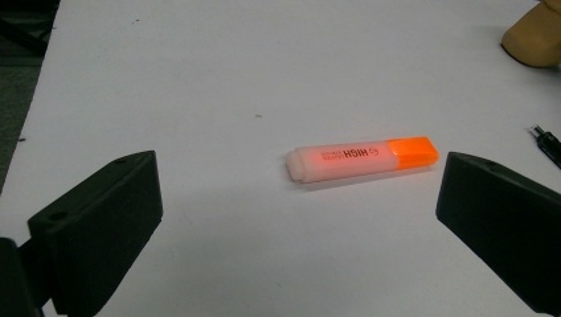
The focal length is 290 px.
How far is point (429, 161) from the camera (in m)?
0.222
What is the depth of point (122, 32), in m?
0.254
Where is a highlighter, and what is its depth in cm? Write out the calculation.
Location: (364, 159)
Edges: (360, 143), (364, 174)
Size in pixels = sqrt((364 - 360)^2 + (174 - 143)^2) = 31 px
Physical size ≈ 2.3 cm
Depth = focal length * physical size / size in pixels = 290 * 2.3 / 31 = 21.5 cm
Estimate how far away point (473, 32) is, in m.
0.397
